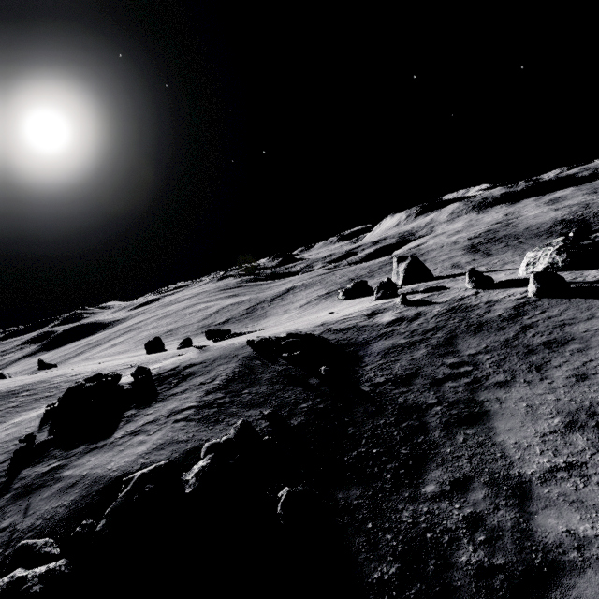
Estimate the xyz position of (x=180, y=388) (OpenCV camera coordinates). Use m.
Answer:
(-5.42, 4.06, 13.59)

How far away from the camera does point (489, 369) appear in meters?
10.8

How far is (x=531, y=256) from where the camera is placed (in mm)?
22406

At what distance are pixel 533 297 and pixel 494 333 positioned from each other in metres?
4.99

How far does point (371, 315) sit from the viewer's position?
20.7 m

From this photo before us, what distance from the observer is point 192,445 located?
9242mm

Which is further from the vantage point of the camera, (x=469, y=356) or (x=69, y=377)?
(x=69, y=377)

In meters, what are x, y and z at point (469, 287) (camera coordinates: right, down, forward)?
(11.76, -0.81, 20.73)

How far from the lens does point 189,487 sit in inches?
278

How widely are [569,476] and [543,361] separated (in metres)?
5.04

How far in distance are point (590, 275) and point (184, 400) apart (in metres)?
23.1

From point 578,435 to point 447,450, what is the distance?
3043 millimetres

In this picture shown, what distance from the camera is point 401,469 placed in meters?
7.46

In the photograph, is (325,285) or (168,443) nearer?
(168,443)

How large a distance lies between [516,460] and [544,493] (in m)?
0.92

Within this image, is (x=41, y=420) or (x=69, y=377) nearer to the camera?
(x=41, y=420)

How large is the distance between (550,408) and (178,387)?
45.3 feet

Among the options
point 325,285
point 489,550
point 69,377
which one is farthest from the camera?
point 325,285

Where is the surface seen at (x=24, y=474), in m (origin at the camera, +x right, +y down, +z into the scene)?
(-9.10, 5.78, 9.92)

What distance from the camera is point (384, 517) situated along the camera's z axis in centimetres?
640

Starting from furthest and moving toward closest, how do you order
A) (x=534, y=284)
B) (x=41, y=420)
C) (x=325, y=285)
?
(x=325, y=285), (x=534, y=284), (x=41, y=420)

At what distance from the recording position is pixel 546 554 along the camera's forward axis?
5.25 metres

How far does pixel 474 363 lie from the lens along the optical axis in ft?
37.2
